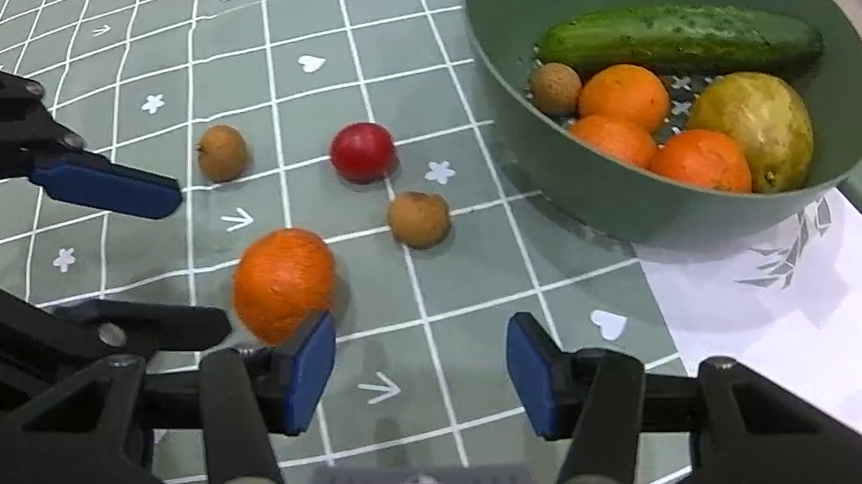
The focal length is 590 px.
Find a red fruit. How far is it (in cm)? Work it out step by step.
Location: (364, 151)
Edge pixels: (329, 156), (395, 148)
Apparent size = sqrt((395 - 329)^2 + (156 - 148)^2) = 66 px
Physical size ≈ 3.1 cm
Distance = focal length * physical size / apparent size = 590 * 3.1 / 66 = 27.7 cm
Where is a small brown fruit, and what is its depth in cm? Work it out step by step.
Location: (221, 148)
Edge pixels: (219, 124), (225, 181)
Apparent size = sqrt((225 - 219)^2 + (181 - 124)^2) = 57 px
Physical size ≈ 2.8 cm
Distance = focal length * physical size / apparent size = 590 * 2.8 / 57 = 29.0 cm
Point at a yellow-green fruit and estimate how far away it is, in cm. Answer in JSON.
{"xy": [757, 109], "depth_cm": 21.8}
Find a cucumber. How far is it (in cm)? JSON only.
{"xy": [666, 40], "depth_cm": 26.2}
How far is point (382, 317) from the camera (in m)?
0.239
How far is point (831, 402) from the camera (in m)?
0.199
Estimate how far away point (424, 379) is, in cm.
22.3
